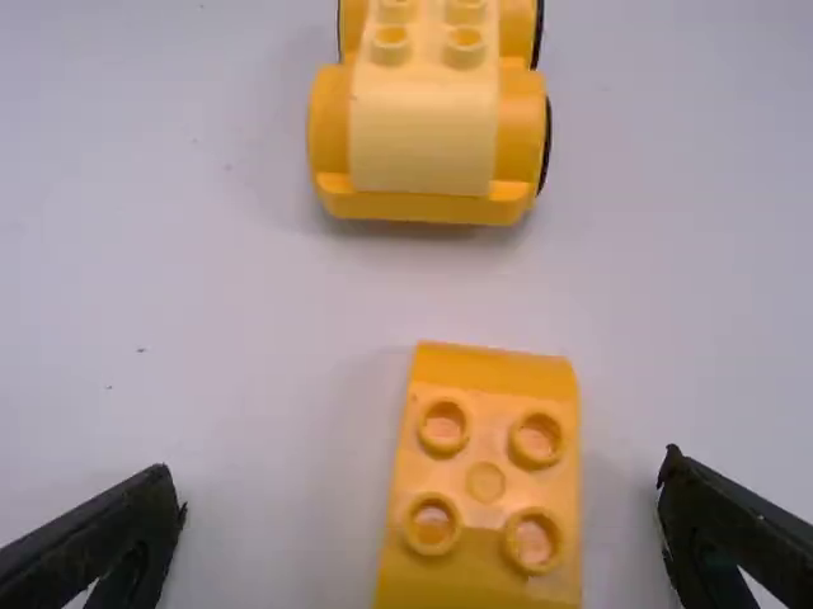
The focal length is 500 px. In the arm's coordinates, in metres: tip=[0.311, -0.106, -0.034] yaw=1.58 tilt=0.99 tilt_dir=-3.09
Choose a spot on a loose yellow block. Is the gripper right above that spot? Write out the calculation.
Loose yellow block: pixel (484, 481)
Going straight down, the gripper lands at: (419, 489)
Gap right in the picture: about 0.011 m
Gap up in the picture: about -0.001 m
Picture right, in the arm's axes = (cos(yaw), sin(yaw)) = (cos(1.58), sin(1.58)) = (-0.009, 1.000)
Picture up, in the arm's axes = (-sin(yaw), cos(yaw)) = (-1.000, -0.009)
Move = gap right * picture right + gap up * picture up = 0.011 * (-0.009, 1.000) + (-0.001) * (-1.000, -0.009) = (0.001, 0.011) m
Goal = tip + move = (0.311, -0.106) + (0.001, 0.011) = (0.312, -0.095) m
Distance to move = sqrt(0.001^2 + 0.011^2) = 0.011 m
Lined up (within 0.02 m)? 0.011 < 0.02, so yes
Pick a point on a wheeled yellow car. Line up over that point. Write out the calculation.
Wheeled yellow car: pixel (427, 141)
Going straight down, the gripper lands at: (419, 489)
Gap right in the picture: about 0.004 m
Gap up in the picture: about 0.068 m
Picture right, in the arm's axes = (cos(yaw), sin(yaw)) = (cos(1.58), sin(1.58)) = (-0.009, 1.000)
Picture up, in the arm's axes = (-sin(yaw), cos(yaw)) = (-1.000, -0.009)
Move = gap right * picture right + gap up * picture up = 0.004 * (-0.009, 1.000) + 0.068 * (-1.000, -0.009) = (-0.068, 0.003) m
Goal = tip + move = (0.311, -0.106) + (-0.068, 0.003) = (0.243, -0.103) m
Distance to move = sqrt((-0.068)^2 + 0.003^2) = 0.068 m
Already lined up (within 0.02 m)? 0.068 >= 0.02, so no
